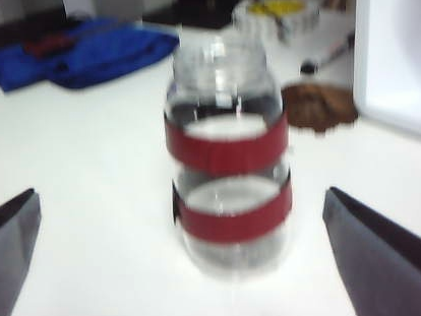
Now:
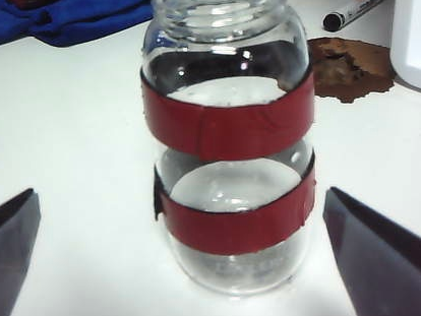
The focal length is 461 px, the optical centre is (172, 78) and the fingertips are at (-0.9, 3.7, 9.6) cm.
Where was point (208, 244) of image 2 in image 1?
[215, 238]
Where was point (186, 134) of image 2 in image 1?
[199, 158]
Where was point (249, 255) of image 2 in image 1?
[245, 247]
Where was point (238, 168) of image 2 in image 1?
[235, 181]
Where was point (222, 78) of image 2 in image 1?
[222, 118]
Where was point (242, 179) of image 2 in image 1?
[238, 189]
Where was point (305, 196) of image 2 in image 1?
[284, 201]
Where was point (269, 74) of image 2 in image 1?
[256, 115]
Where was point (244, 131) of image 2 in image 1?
[239, 155]
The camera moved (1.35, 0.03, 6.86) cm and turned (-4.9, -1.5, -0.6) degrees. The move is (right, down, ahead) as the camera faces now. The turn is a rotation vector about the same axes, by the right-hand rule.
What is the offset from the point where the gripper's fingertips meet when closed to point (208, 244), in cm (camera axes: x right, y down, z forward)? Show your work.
Match in image 1: (215, 238)
Lens distortion: small
Without the rotation = (215, 238) rotated by (4.9, 1.5, 0.6) degrees = (225, 196)
Parallax in y = 196 - 244 = -48 px
Pixels from centre = 196 - 78 = 118 px
Depth = (focal length * move down - pixels from centre * move ahead) / parallax = (461 * 0.03 - 118 * 6.86) / (-48) = (13.83 - 809.48) / (-48) = -795.65 / (-48) = 16.6 cm
Right of the camera = (x - centre x) * depth / focal length = (208 - 172) * 16.6 / 461 = 1.3 cm
Down from the camera = (y - centre y) * depth / focal length = (244 - 78) * 16.6 / 461 = 6.0 cm
Offset = (right, down, depth) - fingertips = (1.3, 6.0, 16.6) - (-0.9, 3.7, 9.6) = (2.2, 2.3, 7.0) cm
Between the fingers? no
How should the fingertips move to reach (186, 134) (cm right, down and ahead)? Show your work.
Match in image 1: (199, 158)
Lens distortion: small
Without the rotation = (199, 158) rotated by (4.9, 1.5, 0.6) degrees = (210, 118)
Parallax in x = 210 - 186 = 24 px
Pixels from centre = 210 - 172 = 38 px
Depth = (focal length * move right - pixels from centre * move ahead) / parallax = (461 * 1.35 - 38 * 6.86) / 24 = (622.35 - 260.68) / 24 = 361.67 / 24 = 15.1 cm
Right of the camera = (x - centre x) * depth / focal length = (186 - 172) * 15.1 / 461 = 0.5 cm
Down from the camera = (y - centre y) * depth / focal length = (134 - 78) * 15.1 / 461 = 1.8 cm
Offset = (right, down, depth) - fingertips = (0.5, 1.8, 15.1) - (-0.9, 3.7, 9.6) = (1.4, -1.9, 5.5) cm
Between the fingers? no
